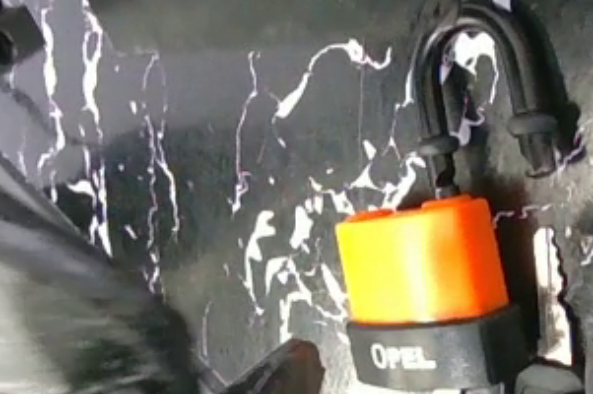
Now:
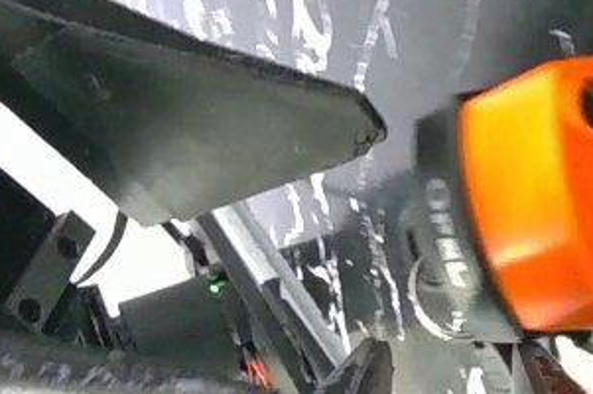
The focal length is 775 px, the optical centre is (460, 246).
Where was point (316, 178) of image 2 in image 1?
[88, 88]
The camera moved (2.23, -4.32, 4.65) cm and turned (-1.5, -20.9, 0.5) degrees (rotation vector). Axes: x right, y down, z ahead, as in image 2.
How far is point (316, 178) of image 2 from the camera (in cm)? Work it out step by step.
Match in image 1: (88, 88)
Lens distortion: small
Without the rotation = (88, 88) rotated by (1.5, 20.9, -0.5) degrees = (393, 85)
Parallax in y = 85 - 178 = -93 px
Pixels from centre = 85 - 246 = -161 px
Depth = (focal length · move down - pixels from centre · move ahead) / parallax = (775 · (-4.32) - (-161) · 4.65) / (-93) = (-3348 - (-748.65)) / (-93) = -2599.35 / (-93) = 27.9 cm
